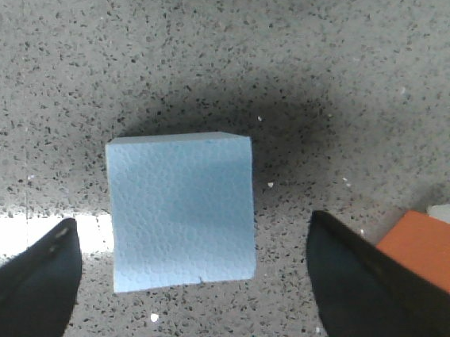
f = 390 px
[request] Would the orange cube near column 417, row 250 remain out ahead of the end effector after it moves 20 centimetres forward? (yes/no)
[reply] No.
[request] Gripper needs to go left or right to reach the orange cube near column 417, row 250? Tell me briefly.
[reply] In this image, the orange cube near column 417, row 250 sits on the gripper's right.
